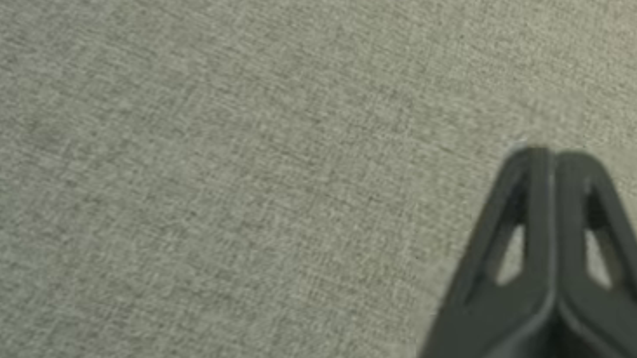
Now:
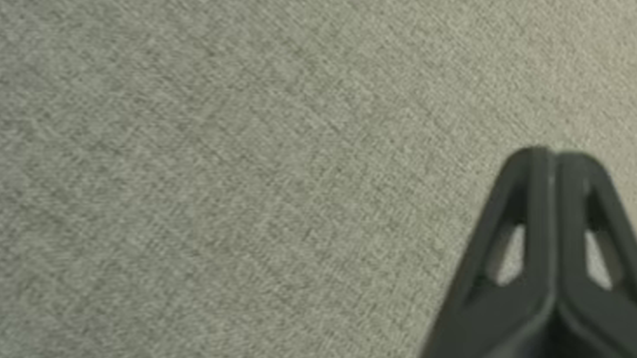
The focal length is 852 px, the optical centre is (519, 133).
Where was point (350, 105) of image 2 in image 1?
[456, 125]
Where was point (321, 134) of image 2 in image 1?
[436, 159]
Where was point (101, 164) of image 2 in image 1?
[251, 239]
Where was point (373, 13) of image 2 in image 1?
[453, 39]
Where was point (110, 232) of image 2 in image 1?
[274, 293]
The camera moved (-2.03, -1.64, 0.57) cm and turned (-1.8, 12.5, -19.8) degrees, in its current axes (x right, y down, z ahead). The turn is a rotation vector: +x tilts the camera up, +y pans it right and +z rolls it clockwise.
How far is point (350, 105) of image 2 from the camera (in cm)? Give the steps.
Same point in image 1: (456, 125)
Lens distortion: small
Corrected for the turn = (456, 125) rotated by (1.8, -12.5, 19.8) degrees = (278, 43)
Shift in x = 278 - 350 = -72 px
Pixels from centre = 278 - 519 = -241 px
Depth = (focal length * move right - pixels from centre * move ahead) / shift = (852 * (-2.03) - (-241) * 0.57) / (-72) = (-1729.56 - (-137.37)) / (-72) = -1592.19 / (-72) = 22.1 cm
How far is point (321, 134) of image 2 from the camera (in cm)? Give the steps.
Same point in image 1: (436, 159)
Lens distortion: small
Corrected for the turn = (436, 159) rotated by (1.8, -12.5, 19.8) degrees = (245, 69)
Shift in x = 245 - 321 = -76 px
Pixels from centre = 245 - 519 = -274 px
Depth = (focal length * move right - pixels from centre * move ahead) / shift = (852 * (-2.03) - (-274) * 0.57) / (-76) = (-1729.56 - (-156.18)) / (-76) = -1573.38 / (-76) = 20.7 cm
